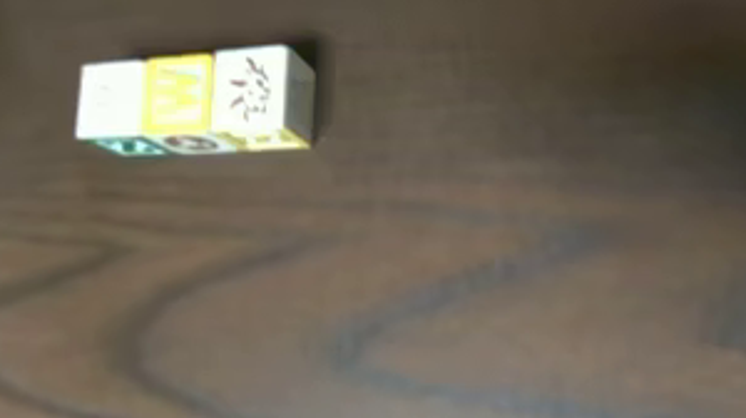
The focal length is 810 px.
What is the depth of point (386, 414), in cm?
29.7
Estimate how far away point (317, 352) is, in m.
0.31
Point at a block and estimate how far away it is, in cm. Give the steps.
Position in the image: (267, 83)
Edge pixels: (263, 48), (263, 148)
Apparent size = 148 - 48 = 100 px
Physical size ≈ 3.5 cm
Distance = focal length · physical size / apparent size = 810 · 3.5 / 100 = 28.4 cm
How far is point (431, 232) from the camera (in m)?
0.30
